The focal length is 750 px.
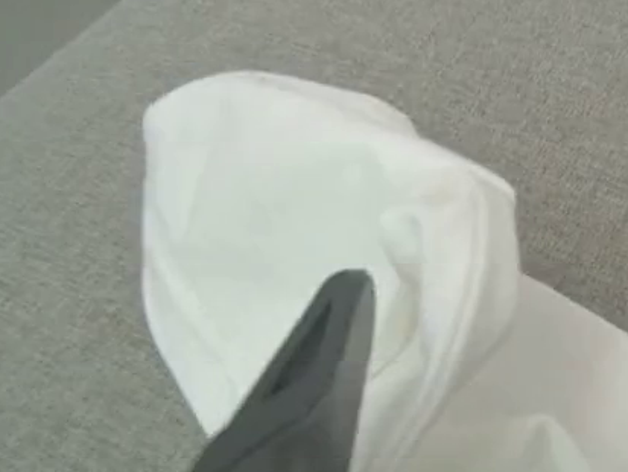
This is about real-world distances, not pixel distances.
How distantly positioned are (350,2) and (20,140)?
0.312ft

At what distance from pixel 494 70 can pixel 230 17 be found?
3.20 inches

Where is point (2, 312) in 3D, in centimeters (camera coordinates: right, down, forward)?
(-6.4, 1.6, 18.4)

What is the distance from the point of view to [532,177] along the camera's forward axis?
0.592 ft

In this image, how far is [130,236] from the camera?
19.0 centimetres

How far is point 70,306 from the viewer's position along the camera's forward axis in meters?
0.18

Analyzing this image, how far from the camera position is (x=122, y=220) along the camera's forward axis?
19.3 cm

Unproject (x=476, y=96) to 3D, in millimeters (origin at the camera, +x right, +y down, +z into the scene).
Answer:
(43, -37, 199)

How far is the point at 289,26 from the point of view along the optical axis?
227 mm

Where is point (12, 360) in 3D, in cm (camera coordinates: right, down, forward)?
(-5.9, 2.5, 17.7)

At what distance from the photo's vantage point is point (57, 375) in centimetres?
17.3

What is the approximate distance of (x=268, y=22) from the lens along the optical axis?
22.9 centimetres

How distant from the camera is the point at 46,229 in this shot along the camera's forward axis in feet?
0.64

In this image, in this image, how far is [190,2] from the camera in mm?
242
